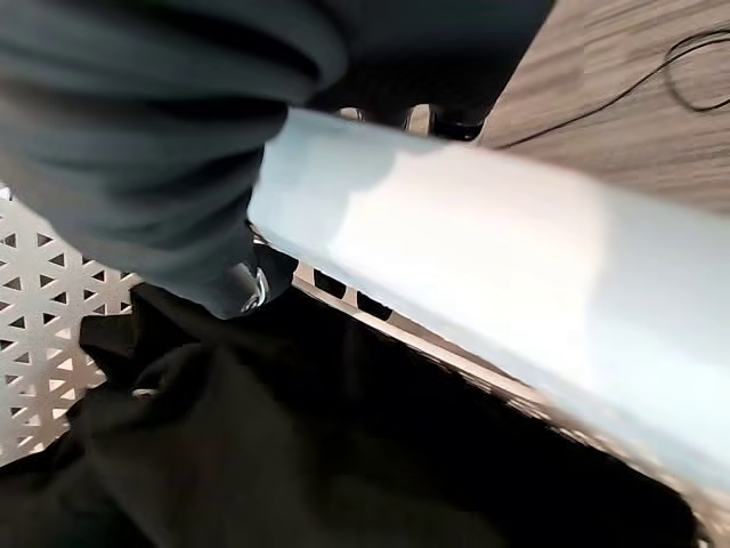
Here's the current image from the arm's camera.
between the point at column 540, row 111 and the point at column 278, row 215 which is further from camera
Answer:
point at column 540, row 111
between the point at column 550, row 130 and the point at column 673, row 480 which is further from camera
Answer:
point at column 550, row 130
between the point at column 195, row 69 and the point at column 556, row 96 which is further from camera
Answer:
point at column 556, row 96
